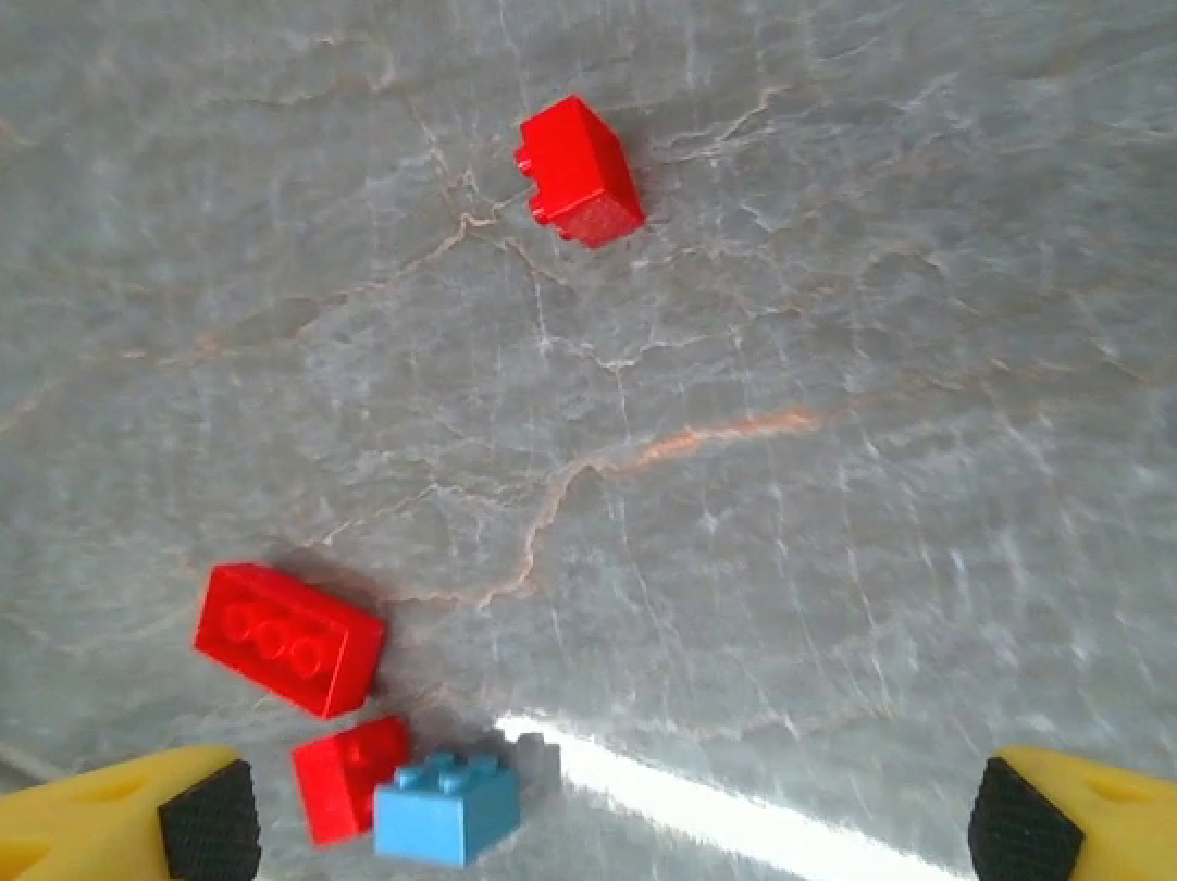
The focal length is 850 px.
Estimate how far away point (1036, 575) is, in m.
0.215
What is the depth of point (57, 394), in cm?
36.8
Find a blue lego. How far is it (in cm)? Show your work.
Position in the image: (449, 808)
Opposite edges: (375, 811), (518, 811)
Span in the image = 518 − 375 = 143 px
Actual span ≈ 4.4 cm
Depth = focal length × actual span / span in the image = 850 × 4.4 / 143 = 26.2 cm
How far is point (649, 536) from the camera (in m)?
0.257
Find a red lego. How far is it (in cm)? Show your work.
Position in the image: (568, 155)
Opposite edges: (553, 106), (598, 245)
Span in the image = √((598 − 553)² + (245 − 106)²) = 146 px
Actual span ≈ 4.2 cm
Depth = focal length × actual span / span in the image = 850 × 4.2 / 146 = 24.5 cm
